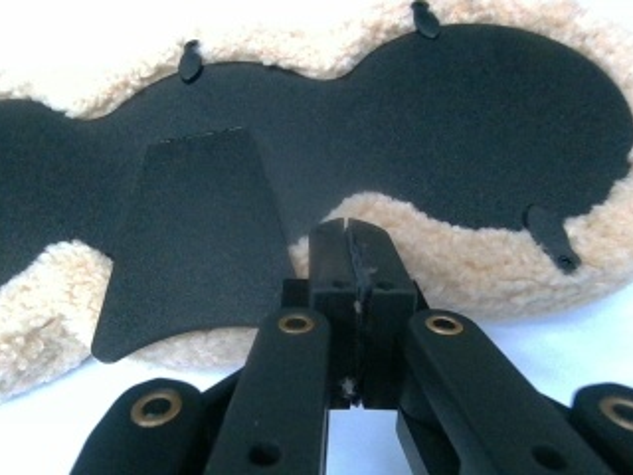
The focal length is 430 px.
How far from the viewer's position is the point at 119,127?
16.5cm

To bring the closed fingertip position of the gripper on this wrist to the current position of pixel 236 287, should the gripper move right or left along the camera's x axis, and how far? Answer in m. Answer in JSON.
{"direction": "left", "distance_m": 0.028}

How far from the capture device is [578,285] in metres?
0.12

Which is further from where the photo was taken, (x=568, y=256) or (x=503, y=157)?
(x=503, y=157)

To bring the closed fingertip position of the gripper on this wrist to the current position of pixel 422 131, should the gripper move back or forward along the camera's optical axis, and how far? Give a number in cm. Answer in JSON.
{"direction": "forward", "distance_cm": 4.3}

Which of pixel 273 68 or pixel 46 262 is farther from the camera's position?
pixel 273 68

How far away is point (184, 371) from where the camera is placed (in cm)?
11.2

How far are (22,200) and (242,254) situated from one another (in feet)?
0.30

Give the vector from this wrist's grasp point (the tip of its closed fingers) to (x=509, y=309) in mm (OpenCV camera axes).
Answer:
(46, 11, 2)

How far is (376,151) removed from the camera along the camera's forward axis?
15.0 cm

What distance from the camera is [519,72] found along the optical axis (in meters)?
0.17

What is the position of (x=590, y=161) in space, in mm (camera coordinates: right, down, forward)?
(91, -25, 146)

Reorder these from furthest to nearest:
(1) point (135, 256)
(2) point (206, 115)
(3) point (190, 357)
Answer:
1. (2) point (206, 115)
2. (1) point (135, 256)
3. (3) point (190, 357)

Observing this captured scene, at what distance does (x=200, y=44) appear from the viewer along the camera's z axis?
0.573 ft

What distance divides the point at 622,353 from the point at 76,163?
193mm

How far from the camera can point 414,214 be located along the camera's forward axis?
0.429 ft

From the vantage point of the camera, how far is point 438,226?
127 millimetres

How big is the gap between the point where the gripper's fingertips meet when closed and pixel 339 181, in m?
0.04

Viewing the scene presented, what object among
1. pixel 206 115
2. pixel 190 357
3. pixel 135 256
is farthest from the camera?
pixel 206 115

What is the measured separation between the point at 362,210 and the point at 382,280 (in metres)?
0.06

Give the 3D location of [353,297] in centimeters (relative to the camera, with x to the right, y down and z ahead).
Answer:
(0.7, 1.1, 7.9)

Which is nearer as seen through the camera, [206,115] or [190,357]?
[190,357]

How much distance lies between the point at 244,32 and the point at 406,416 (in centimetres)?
16.0

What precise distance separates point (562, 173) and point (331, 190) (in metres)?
0.08

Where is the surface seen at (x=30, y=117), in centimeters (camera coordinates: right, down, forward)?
(-11.6, -4.9, 16.9)

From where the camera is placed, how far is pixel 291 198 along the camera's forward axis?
0.14 m

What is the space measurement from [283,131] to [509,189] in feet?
0.26
